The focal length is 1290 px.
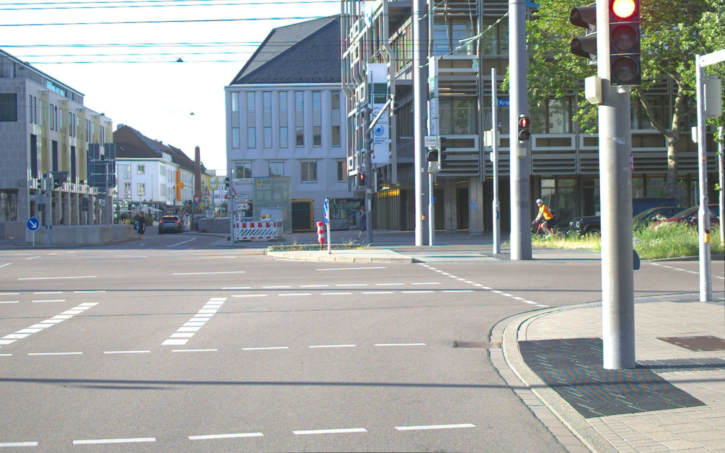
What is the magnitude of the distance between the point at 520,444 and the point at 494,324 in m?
7.75

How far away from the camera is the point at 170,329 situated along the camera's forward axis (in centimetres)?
1538

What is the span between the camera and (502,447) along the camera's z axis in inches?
318

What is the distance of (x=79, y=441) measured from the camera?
829 cm

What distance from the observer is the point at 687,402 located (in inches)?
375

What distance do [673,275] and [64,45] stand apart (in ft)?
56.4

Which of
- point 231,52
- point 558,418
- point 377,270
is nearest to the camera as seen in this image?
point 558,418

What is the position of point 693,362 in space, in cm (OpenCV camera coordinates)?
(304, 128, 1180)

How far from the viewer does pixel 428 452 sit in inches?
311

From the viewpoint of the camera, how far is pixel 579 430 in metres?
8.69

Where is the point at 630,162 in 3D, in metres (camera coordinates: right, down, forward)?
(14.09, -3.09, 67.54)

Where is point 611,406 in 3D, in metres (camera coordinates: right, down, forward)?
(1.83, 1.34, 9.44)

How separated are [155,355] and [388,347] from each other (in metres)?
2.42

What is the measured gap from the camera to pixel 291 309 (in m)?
18.3

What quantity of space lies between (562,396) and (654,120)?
5977 centimetres

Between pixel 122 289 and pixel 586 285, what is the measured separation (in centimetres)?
808

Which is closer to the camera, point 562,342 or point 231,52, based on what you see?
point 562,342

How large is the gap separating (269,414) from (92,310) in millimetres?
9412

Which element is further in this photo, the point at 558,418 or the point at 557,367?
the point at 557,367

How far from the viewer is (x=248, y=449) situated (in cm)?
800

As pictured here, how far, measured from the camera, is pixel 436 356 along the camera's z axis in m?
12.7

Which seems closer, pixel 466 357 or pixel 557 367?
pixel 557 367

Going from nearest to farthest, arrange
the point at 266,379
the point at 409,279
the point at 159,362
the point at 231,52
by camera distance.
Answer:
1. the point at 266,379
2. the point at 159,362
3. the point at 409,279
4. the point at 231,52
